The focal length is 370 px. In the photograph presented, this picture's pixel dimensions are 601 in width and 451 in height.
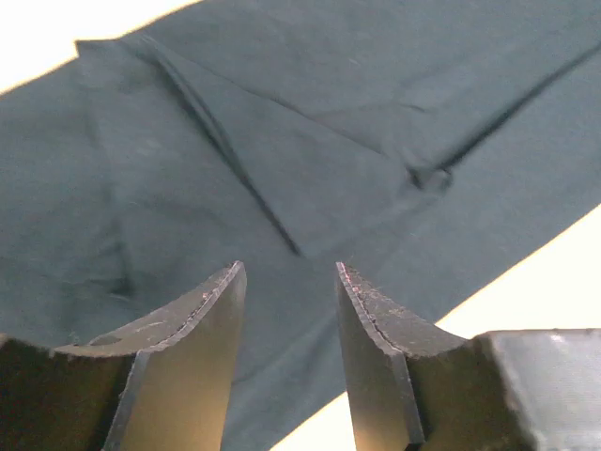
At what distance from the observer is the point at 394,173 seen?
0.246 metres

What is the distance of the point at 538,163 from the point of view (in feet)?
0.905

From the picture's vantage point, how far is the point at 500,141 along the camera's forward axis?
0.259m

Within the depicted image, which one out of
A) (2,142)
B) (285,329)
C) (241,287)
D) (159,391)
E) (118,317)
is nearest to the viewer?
(159,391)

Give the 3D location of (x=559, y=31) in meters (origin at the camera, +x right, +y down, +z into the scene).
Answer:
(0.178, -0.139, 0.253)

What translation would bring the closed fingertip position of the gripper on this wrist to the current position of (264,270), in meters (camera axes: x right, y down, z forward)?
(-0.019, 0.009, 0.086)

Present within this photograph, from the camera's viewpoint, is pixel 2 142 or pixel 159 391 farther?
pixel 2 142

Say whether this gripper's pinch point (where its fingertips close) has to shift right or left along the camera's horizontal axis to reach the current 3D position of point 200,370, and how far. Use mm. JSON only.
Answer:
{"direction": "left", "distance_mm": 20}

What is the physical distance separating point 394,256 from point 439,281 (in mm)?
42

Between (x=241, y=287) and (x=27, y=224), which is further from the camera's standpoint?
(x=27, y=224)

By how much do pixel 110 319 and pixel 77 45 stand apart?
0.150 m

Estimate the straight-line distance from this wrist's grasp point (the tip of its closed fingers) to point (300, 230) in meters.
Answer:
0.090

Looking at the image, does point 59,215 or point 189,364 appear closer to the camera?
point 189,364

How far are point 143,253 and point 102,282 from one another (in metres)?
0.028

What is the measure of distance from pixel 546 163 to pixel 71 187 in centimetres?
32.2

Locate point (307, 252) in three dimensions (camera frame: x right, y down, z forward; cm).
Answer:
(0.3, 1.4, 24.2)

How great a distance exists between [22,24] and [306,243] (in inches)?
7.33

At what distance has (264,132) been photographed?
0.217 m

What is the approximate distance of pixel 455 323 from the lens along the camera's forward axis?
291 millimetres

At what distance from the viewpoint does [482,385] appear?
0.037 meters

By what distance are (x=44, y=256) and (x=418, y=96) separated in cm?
24.2

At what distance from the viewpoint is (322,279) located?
0.250 metres

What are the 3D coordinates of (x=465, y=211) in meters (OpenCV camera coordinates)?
(0.118, -0.014, 0.266)

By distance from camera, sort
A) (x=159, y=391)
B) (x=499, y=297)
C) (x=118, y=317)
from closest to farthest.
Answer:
(x=159, y=391), (x=118, y=317), (x=499, y=297)

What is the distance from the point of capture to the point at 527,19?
0.805 feet

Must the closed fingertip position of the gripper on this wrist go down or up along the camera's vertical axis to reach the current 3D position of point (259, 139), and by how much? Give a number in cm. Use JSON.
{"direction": "up", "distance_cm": 7.0}

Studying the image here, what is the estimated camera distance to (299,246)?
0.240 meters
